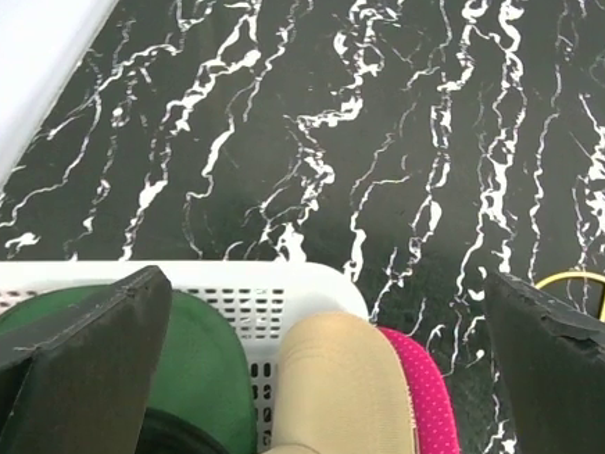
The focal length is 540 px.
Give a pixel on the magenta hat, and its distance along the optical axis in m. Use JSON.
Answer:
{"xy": [429, 431], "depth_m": 0.252}

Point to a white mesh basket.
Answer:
(237, 286)

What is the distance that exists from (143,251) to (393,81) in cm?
27.8

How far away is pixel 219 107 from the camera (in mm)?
490

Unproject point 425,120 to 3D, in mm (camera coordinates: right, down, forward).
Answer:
(116, -101, 502)

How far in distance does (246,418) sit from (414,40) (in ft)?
1.295

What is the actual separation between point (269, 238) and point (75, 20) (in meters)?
0.271

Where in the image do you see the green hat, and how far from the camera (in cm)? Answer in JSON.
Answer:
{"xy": [199, 361], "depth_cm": 32.7}

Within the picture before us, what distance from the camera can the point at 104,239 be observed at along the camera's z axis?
439mm

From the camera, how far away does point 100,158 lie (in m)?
0.464

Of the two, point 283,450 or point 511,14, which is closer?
point 283,450

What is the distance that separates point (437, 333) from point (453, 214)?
107 mm

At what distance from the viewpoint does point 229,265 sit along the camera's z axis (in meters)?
0.330

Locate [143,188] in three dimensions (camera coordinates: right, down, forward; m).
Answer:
(-0.131, -0.033, 0.457)

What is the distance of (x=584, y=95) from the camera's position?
52.7 centimetres

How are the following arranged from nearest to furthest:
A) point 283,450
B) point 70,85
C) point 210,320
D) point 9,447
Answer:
point 9,447 < point 283,450 < point 210,320 < point 70,85

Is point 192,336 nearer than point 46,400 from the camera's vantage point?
No

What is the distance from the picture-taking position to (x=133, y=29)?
1.684 ft

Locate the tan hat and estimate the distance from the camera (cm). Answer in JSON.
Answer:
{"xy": [335, 431], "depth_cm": 27.1}

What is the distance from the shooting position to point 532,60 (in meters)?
0.538

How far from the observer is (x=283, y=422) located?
0.306m
